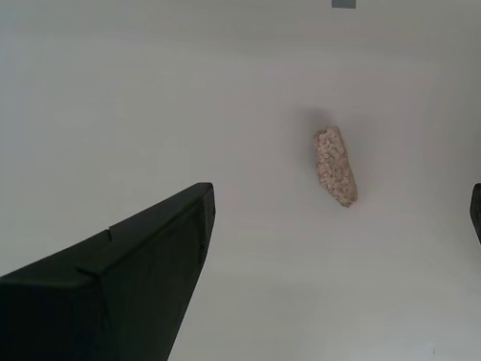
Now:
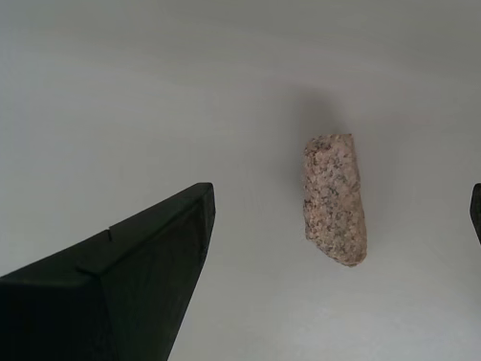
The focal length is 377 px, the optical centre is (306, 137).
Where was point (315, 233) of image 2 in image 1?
[324, 178]
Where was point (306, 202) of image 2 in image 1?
[317, 163]
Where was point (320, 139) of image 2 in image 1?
[321, 129]
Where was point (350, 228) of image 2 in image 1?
[344, 178]
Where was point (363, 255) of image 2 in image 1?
[355, 198]
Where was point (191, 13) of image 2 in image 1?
[243, 74]
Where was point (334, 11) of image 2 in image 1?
[321, 63]
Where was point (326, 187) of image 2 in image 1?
[326, 153]
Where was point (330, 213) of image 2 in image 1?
[331, 167]
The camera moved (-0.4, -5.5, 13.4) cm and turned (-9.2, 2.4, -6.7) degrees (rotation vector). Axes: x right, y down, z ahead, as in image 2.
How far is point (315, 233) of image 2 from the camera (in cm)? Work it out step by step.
In image 1: (324, 178)
Lens distortion: small
Without the rotation = (324, 178) rotated by (9.2, -2.4, 6.7) degrees = (307, 118)
Shift in y = 118 - 233 = -115 px
Pixels from centre = 118 - 137 = -19 px
Depth = (focal length * move down - pixels from centre * move ahead) / shift = (377 * (-5.5) - (-19) * 13.4) / (-115) = (-2073.5 - (-254.6)) / (-115) = -1818.9 / (-115) = 15.8 cm
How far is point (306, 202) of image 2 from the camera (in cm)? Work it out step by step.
In image 1: (317, 163)
Lens distortion: small
Without the rotation = (317, 163) rotated by (9.2, -2.4, 6.7) degrees = (302, 103)
Shift in y = 103 - 202 = -99 px
Pixels from centre = 103 - 137 = -34 px
Depth = (focal length * move down - pixels from centre * move ahead) / shift = (377 * (-5.5) - (-34) * 13.4) / (-99) = (-2073.5 - (-455.6)) / (-99) = -1617.9 / (-99) = 16.3 cm
